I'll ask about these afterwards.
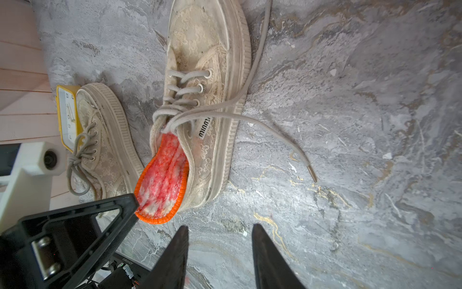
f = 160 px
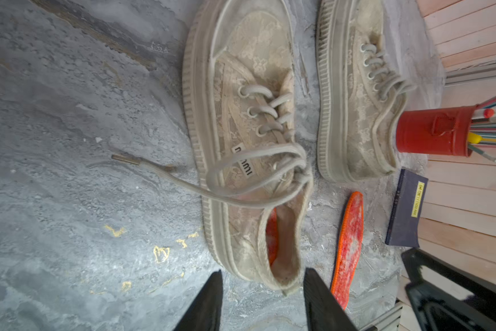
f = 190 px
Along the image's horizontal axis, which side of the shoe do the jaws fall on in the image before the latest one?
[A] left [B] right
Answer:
B
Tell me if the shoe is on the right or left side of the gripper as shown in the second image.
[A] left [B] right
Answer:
B
